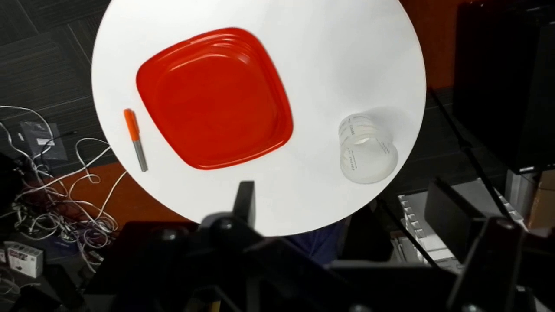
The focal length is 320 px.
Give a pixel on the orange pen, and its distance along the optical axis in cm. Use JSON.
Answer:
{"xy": [135, 140], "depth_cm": 63.5}

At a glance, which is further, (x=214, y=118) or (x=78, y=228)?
(x=78, y=228)

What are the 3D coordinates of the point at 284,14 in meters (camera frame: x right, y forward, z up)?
(0.006, 0.510, 0.227)

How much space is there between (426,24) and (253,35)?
99.4cm

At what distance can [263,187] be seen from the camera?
0.706m

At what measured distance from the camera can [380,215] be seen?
4.659 feet

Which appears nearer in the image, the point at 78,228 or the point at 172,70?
the point at 172,70

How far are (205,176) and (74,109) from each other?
1.009 meters

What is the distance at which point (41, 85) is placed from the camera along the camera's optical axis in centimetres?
130.6

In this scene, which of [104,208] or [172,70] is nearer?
[172,70]

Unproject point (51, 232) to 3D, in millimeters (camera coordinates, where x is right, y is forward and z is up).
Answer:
(-1247, 1737, -413)

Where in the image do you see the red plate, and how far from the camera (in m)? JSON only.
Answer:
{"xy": [217, 100], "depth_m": 0.575}

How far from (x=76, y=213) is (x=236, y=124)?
150.7 cm

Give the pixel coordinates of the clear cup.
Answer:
(368, 160)

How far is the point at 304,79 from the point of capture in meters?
0.571

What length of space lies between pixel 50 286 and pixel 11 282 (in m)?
0.254

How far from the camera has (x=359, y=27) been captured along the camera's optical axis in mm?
519

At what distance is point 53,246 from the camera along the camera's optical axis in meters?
1.817

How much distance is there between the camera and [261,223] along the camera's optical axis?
2.486ft

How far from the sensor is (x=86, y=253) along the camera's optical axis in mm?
1849
